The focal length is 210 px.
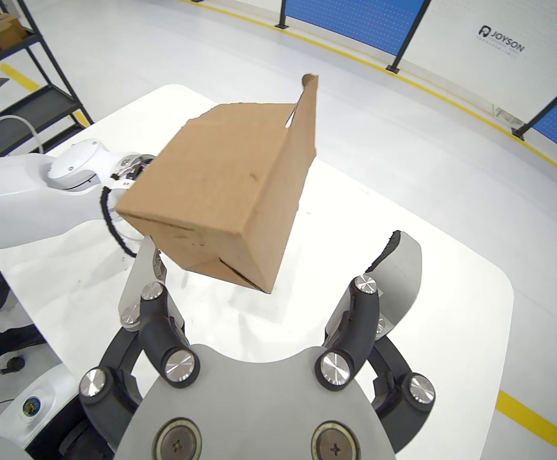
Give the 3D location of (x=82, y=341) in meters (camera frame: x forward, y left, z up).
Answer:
(0.303, 0.260, -0.169)

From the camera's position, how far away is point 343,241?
0.399m

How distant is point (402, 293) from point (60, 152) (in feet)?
2.185

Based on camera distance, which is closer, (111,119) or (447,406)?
(447,406)

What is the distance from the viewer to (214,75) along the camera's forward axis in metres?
1.851

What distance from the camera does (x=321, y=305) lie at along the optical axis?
0.343m

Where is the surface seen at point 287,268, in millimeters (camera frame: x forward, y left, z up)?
(368, -45, -74)

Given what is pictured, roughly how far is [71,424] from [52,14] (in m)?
4.775

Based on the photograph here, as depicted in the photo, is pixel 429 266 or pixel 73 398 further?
pixel 73 398

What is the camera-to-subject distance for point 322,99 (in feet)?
5.770

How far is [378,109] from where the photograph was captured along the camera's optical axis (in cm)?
175.2

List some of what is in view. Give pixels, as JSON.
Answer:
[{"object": "carton", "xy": [218, 184]}]

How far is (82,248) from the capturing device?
36.8 centimetres

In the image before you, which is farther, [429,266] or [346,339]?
[429,266]

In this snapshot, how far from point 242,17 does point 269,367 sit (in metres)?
3.625

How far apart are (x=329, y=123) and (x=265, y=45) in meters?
1.357

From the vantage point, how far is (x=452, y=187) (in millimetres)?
1391

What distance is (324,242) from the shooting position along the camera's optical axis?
15.60 inches
